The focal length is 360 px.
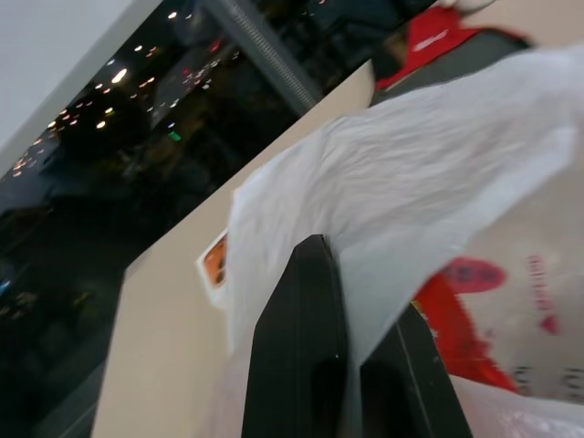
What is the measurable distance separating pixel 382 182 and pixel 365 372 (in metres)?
0.065

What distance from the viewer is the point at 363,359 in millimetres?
62

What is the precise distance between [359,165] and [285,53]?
2.807ft

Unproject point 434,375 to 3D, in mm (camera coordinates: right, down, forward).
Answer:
(23, 25, 58)

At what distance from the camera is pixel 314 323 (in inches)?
2.51

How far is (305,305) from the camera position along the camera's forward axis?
6.7 cm

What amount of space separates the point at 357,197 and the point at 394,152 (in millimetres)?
22

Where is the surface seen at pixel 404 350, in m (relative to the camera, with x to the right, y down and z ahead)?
(0.019, 0.022, 0.060)

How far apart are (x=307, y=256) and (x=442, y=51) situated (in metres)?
0.428

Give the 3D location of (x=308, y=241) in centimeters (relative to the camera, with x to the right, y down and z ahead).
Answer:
(0.4, 0.5, 8.4)

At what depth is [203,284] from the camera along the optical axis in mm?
493

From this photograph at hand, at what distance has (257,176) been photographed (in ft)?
0.560

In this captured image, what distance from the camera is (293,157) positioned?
0.521ft

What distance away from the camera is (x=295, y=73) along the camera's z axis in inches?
35.16

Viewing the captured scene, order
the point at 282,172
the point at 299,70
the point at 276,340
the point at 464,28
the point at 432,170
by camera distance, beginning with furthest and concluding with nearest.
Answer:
the point at 299,70, the point at 464,28, the point at 282,172, the point at 432,170, the point at 276,340

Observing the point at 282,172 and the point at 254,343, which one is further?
the point at 282,172

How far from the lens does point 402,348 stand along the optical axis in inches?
2.38

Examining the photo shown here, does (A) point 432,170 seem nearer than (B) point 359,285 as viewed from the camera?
No

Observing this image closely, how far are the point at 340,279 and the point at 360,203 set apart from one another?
0.036 m

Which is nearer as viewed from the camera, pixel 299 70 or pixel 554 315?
pixel 554 315

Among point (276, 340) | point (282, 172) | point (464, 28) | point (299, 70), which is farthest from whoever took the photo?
point (299, 70)

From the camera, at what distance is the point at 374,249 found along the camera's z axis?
0.263 ft
